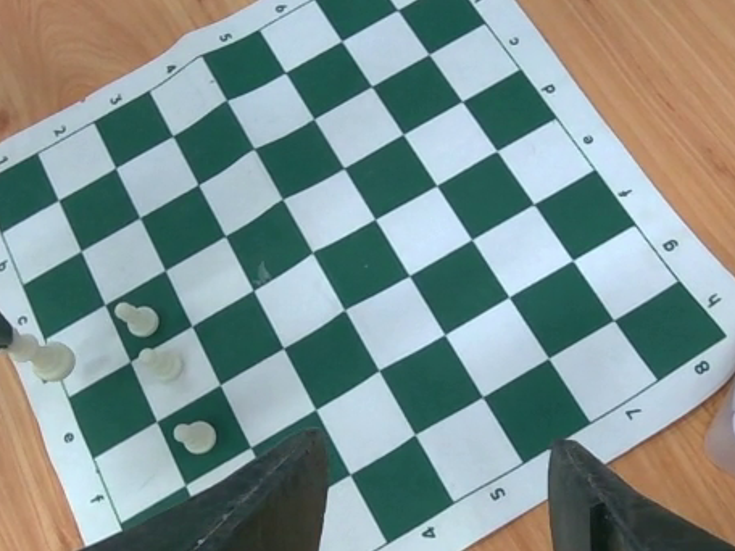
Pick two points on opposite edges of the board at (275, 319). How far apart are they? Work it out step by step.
Physical size ≈ 33.4 cm
Endpoints: (51, 455), (602, 122)
Apparent size = √((602 - 51)² + (455 - 122)²) = 644 px
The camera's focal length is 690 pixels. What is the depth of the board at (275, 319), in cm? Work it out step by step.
Depth = focal length × physical size / apparent size = 690 × 33.4 / 644 = 35.8 cm
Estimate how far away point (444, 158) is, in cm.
37.0
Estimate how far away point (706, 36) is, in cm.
37.4
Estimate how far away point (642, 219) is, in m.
0.350
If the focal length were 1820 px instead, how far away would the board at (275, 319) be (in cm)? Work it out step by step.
Depth = focal length × physical size / apparent size = 1820 × 33.4 / 644 = 94.4 cm
